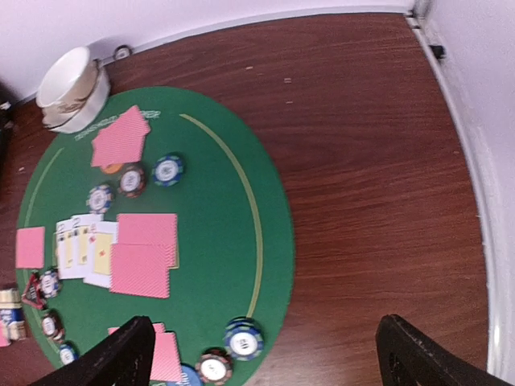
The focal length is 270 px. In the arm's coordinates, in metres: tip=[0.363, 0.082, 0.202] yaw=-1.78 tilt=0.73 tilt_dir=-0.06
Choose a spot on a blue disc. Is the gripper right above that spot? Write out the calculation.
Blue disc: pixel (187, 375)
Spot straight below the gripper: (290, 296)
Gap right in the picture ≈ -0.120 m
Gap up in the picture ≈ -0.102 m
Picture right, in the arm's axes = (cos(yaw), sin(yaw)) = (cos(-1.78), sin(-1.78)) = (-0.208, -0.978)
Picture up, in the arm's axes = (-sin(yaw), cos(yaw)) = (0.978, -0.208)
Move = gap right × picture right + gap up × picture up = -0.120 × (-0.208, -0.978) + (-0.102) × (0.978, -0.208) = (-0.075, 0.139) m
Goal = tip + move = (0.363, 0.082) + (-0.075, 0.139) = (0.288, 0.221) m
Length of the move = √((-0.075)² + 0.139²) = 0.158 m
Lined up (within 0.02 m)? 0.158 ≥ 0.02, so no
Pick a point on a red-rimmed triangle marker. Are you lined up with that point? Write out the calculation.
Red-rimmed triangle marker: pixel (33, 297)
Spot straight below the gripper: (290, 296)
Gap right in the picture ≈ -0.399 m
Gap up in the picture ≈ -0.041 m
Picture right, in the arm's axes = (cos(yaw), sin(yaw)) = (cos(-1.78), sin(-1.78)) = (-0.208, -0.978)
Picture up, in the arm's axes = (-sin(yaw), cos(yaw)) = (0.978, -0.208)
Move = gap right × picture right + gap up × picture up = -0.399 × (-0.208, -0.978) + (-0.041) × (0.978, -0.208) = (0.043, 0.399) m
Goal = tip + move = (0.363, 0.082) + (0.043, 0.399) = (0.406, 0.481) m
Length of the move = √(0.043² + 0.399²) = 0.401 m
Lined up (within 0.02 m)? 0.401 ≥ 0.02, so no
